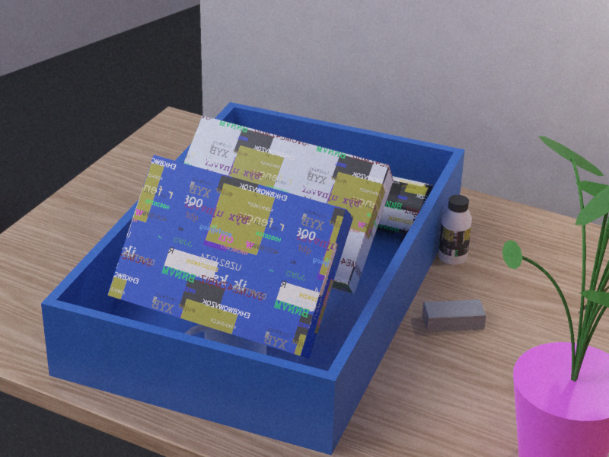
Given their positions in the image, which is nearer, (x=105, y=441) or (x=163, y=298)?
(x=163, y=298)

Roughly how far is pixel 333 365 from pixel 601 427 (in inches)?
12.62

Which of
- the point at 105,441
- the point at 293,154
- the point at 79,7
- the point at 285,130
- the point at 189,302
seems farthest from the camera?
the point at 79,7

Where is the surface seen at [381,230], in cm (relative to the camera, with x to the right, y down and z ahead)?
(11.9, 0.3, 196.2)

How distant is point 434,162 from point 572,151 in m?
0.467

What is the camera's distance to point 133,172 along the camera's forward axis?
2128 millimetres

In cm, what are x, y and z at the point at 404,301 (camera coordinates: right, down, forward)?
(14.2, 10.3, 179.0)

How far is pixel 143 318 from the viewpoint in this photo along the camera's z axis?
178.9 centimetres

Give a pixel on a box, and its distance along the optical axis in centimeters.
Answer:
[231, 255], 160.2 centimeters

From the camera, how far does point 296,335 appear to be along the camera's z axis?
1568 millimetres

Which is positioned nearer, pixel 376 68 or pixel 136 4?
pixel 376 68

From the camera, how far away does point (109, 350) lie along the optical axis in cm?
162.0

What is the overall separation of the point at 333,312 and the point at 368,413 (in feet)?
0.700

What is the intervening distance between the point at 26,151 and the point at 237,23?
63.73 inches

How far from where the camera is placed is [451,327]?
70.14 inches

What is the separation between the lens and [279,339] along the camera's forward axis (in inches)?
61.89

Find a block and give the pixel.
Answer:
[454,315]

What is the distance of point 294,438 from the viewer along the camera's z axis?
1580mm

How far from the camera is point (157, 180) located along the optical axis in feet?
5.379
